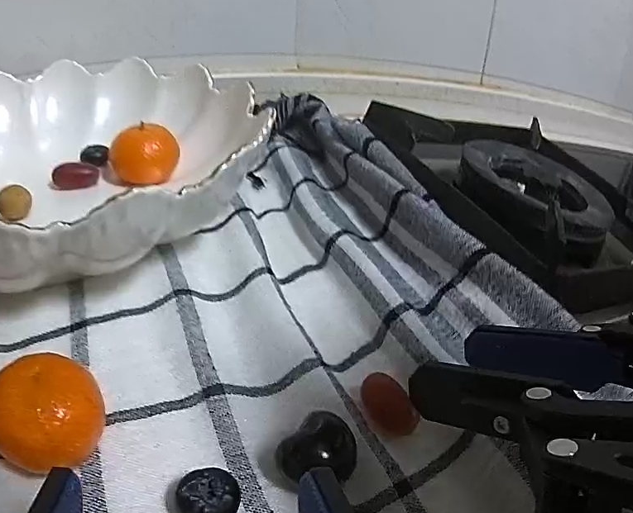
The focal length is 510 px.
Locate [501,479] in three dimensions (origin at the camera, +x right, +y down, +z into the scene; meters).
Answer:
(0.078, 0.083, 0.179)

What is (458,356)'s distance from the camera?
22.8 centimetres

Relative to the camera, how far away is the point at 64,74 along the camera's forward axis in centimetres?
37.3

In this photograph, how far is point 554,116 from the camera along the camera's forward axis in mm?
658

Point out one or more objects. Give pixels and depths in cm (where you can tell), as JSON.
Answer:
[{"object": "blueberry", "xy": [208, 495], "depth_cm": 14.9}, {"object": "tangerine", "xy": [45, 411], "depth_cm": 14.2}, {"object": "red oval fruit", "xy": [389, 403], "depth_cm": 19.8}, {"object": "white scalloped bowl", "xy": [195, 174]}, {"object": "dark fruit", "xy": [316, 441], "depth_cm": 16.4}]

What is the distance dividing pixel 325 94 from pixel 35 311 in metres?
0.377

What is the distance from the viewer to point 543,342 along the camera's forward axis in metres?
0.158

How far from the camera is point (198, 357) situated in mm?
211

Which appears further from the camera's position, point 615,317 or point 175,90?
point 175,90

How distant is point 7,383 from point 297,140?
0.312 m

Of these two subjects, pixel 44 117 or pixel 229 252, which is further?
pixel 44 117

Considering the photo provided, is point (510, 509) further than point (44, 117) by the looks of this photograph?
No

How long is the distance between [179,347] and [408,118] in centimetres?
23.5

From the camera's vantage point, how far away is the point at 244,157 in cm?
23.6

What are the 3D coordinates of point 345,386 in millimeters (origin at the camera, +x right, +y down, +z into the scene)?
(13, 54, 211)

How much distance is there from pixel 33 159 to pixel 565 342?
1.186 ft

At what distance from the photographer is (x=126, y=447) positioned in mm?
169

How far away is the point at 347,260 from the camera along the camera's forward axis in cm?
26.9
